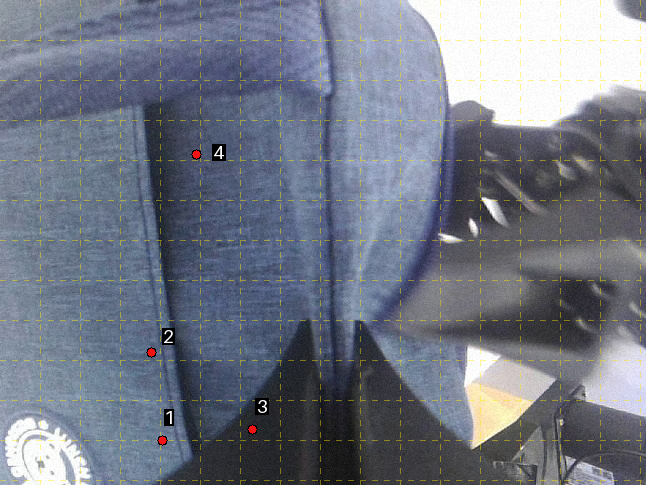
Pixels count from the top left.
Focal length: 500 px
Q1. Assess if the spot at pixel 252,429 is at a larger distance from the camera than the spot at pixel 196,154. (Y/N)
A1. N

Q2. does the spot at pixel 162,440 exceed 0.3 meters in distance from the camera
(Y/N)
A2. N

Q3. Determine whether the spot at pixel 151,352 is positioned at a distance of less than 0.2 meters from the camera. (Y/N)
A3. Y

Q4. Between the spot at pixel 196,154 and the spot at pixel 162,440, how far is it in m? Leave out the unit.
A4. 0.078

